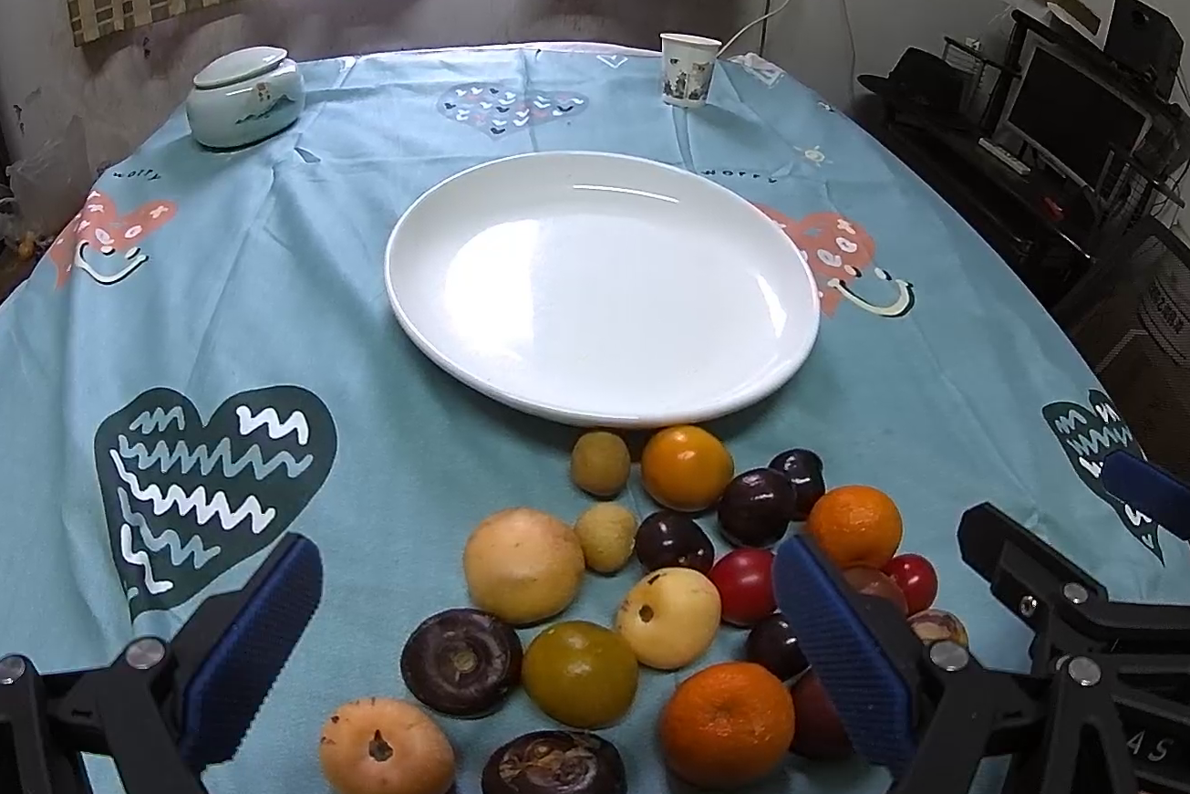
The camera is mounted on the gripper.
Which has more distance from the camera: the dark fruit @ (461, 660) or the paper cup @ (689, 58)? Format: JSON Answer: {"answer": "paper cup"}
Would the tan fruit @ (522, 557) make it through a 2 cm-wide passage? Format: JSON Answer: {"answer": false}
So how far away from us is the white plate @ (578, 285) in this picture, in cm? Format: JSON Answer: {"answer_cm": 33.7}
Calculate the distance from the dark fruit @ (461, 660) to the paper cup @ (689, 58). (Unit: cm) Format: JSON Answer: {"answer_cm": 61.8}
